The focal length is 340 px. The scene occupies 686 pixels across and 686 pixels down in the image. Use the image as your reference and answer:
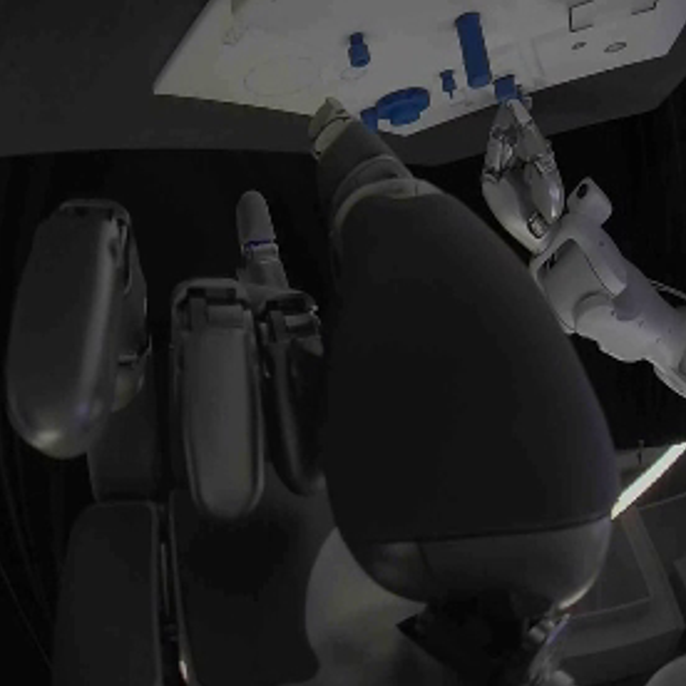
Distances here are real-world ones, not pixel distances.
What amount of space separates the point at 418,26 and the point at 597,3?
123 mm

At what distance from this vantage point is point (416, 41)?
0.588ft

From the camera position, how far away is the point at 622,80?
1.013 feet

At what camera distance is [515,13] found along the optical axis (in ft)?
0.56

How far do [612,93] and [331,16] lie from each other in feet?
1.69

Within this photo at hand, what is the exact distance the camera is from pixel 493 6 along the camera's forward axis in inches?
5.63

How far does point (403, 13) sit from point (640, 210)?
60.53 inches

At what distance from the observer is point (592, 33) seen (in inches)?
7.09

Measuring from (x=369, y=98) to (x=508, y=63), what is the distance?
5.58 inches

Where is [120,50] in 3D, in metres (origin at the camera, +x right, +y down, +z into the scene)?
(-0.138, -0.134, 0.141)

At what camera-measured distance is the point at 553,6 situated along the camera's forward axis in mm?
158

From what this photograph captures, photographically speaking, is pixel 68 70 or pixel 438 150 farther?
pixel 438 150

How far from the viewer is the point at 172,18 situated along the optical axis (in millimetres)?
133

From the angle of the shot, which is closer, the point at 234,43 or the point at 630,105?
the point at 234,43

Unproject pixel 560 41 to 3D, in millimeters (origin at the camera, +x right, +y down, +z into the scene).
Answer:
(194, -198, 201)

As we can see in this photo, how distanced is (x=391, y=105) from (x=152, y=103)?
0.749 feet

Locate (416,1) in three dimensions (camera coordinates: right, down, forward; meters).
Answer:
(0.041, -0.143, 0.135)

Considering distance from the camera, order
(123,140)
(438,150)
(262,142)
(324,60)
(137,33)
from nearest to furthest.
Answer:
(137,33) → (324,60) → (123,140) → (262,142) → (438,150)

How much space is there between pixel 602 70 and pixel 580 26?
20.3cm

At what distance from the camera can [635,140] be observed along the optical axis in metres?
0.98

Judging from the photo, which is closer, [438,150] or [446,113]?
[446,113]

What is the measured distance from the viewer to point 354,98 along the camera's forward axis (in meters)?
0.29

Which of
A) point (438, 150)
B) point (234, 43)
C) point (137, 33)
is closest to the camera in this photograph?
point (137, 33)
